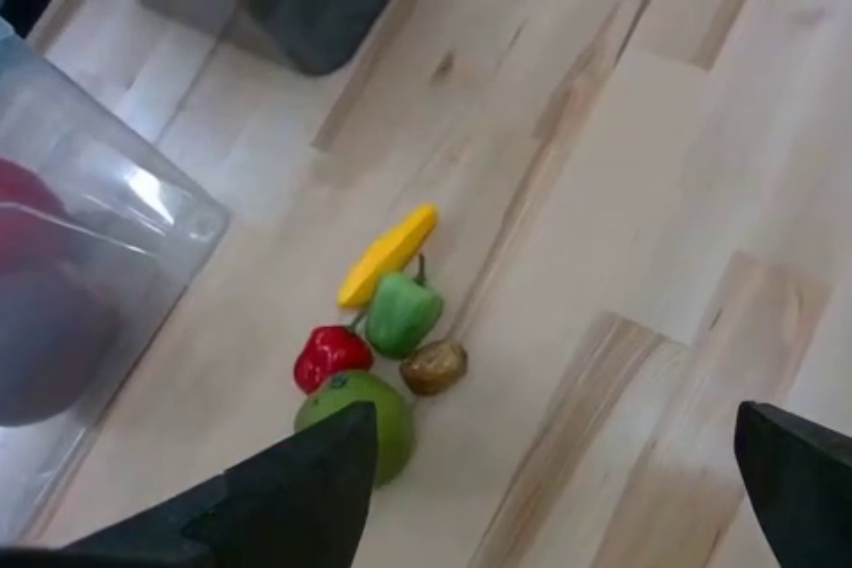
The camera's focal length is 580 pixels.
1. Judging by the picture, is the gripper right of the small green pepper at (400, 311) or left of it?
right
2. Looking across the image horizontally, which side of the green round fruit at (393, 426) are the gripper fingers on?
right
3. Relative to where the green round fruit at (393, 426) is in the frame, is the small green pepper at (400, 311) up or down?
up
